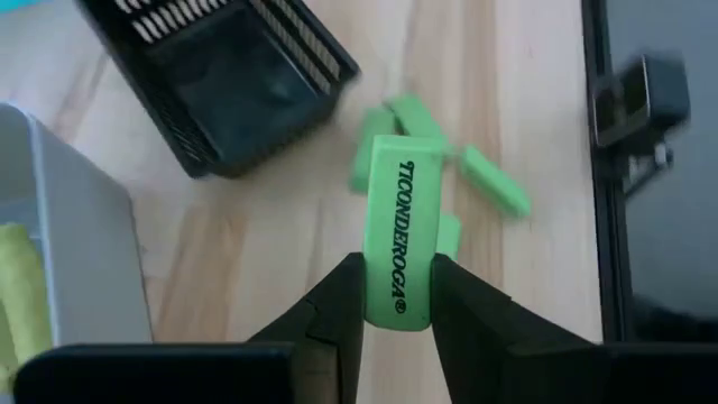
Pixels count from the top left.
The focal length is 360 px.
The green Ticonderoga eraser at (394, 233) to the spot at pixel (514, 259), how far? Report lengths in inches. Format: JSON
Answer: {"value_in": 6.5}
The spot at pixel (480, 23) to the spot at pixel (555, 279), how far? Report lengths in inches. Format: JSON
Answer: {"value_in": 8.0}
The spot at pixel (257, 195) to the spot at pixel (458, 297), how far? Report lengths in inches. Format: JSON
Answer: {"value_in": 7.6}
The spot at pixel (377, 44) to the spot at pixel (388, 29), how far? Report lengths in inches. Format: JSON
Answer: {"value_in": 0.7}
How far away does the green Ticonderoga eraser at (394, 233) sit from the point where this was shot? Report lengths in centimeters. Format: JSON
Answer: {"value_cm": 10.2}
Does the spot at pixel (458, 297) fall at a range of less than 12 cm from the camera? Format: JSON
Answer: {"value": true}
